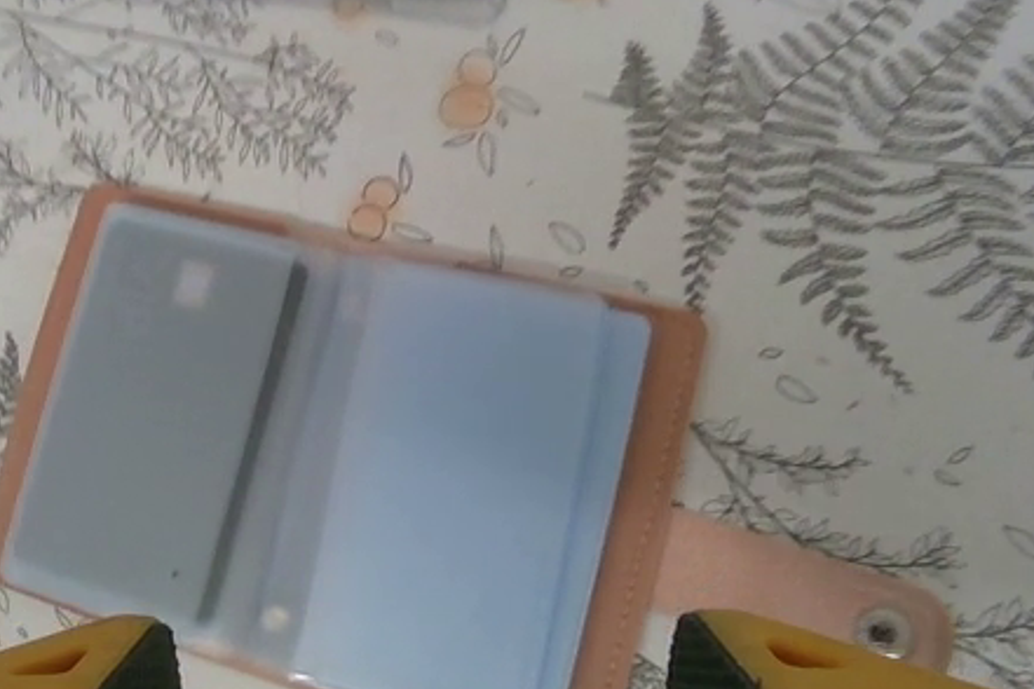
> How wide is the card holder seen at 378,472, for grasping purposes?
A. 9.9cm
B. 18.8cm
A
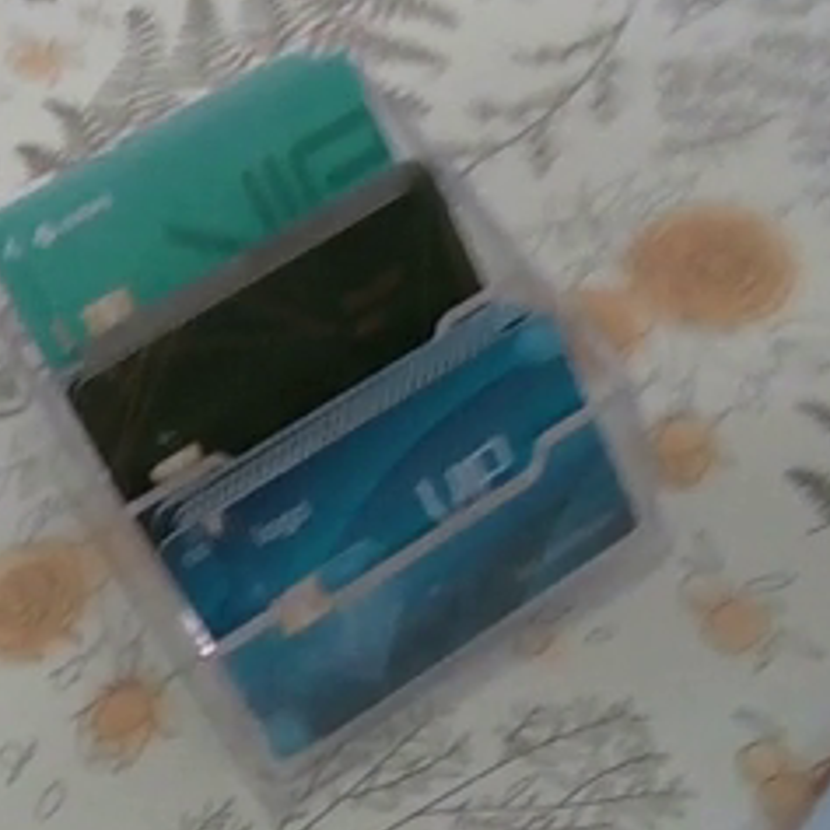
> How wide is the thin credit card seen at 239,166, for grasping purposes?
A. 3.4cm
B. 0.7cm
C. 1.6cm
A
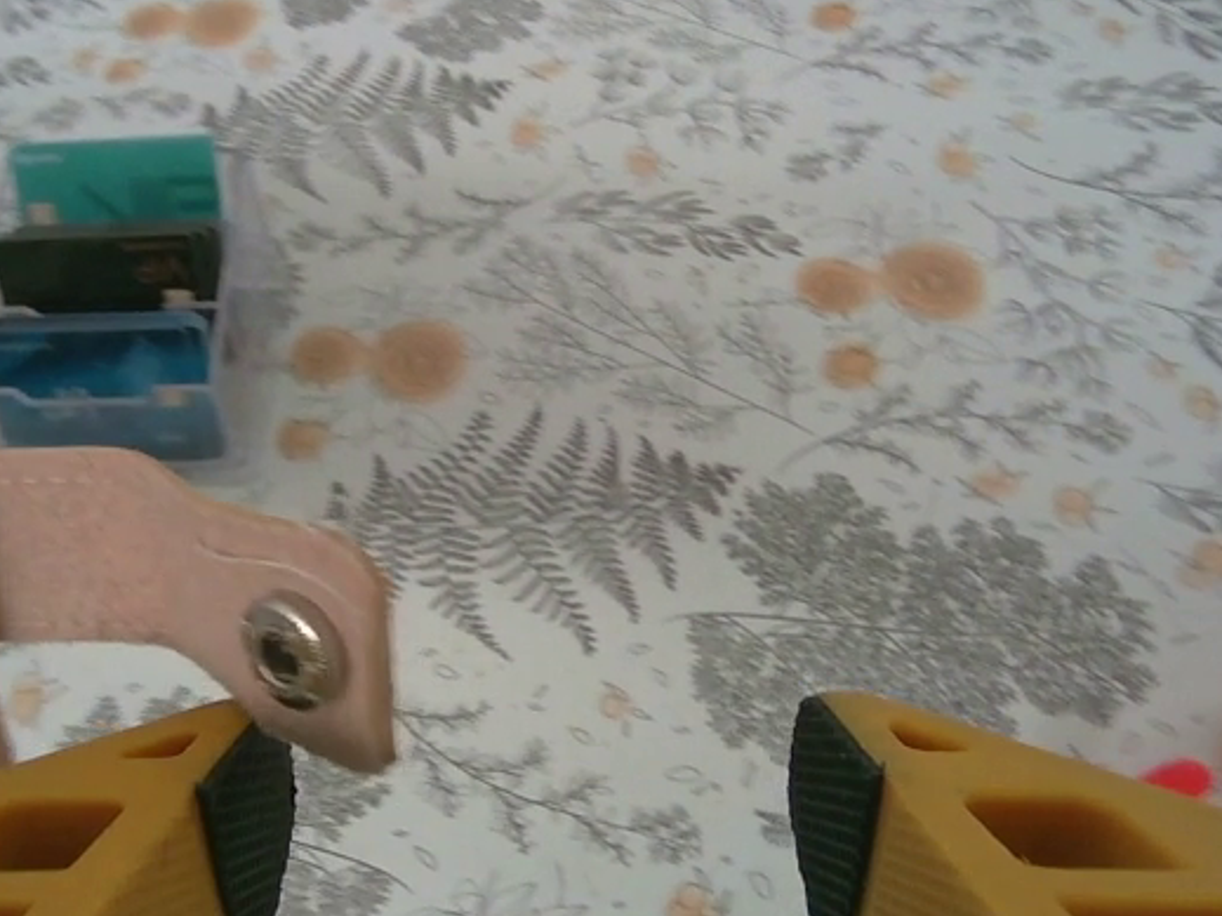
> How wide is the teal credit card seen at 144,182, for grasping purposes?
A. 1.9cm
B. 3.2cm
B
